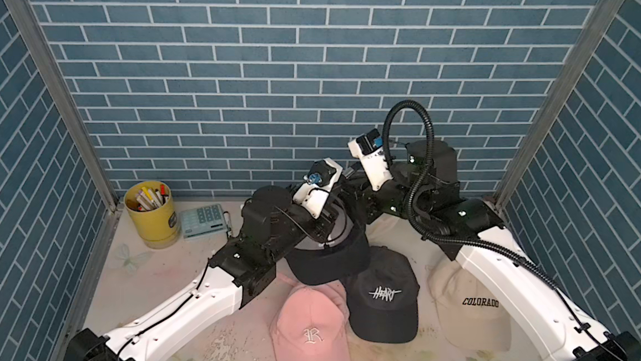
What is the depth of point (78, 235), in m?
1.096
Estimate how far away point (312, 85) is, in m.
0.984
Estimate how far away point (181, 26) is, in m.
0.883
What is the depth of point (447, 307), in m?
0.987
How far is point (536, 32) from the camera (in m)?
0.894
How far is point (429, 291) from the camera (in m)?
1.022
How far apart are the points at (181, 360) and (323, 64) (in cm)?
74.6
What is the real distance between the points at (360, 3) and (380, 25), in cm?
6.6
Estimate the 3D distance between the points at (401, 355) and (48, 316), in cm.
81.8
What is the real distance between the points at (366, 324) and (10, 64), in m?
0.942
